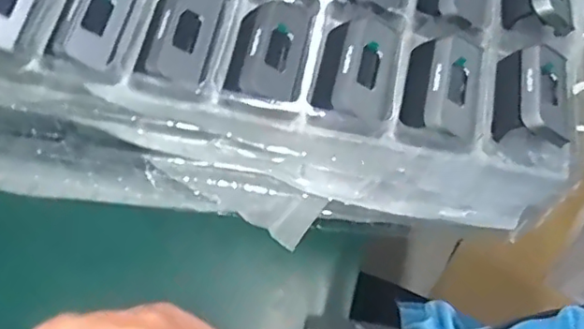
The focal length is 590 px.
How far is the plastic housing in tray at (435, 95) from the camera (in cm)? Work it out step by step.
Edges: (454, 35), (436, 132)
True span ≈ 6.6 cm
Span in pixels = √((454 − 436)² + (132 − 35)²) = 99 px
Depth = focal length × true span ÷ span in pixels = 590 × 6.6 ÷ 99 = 39.3 cm
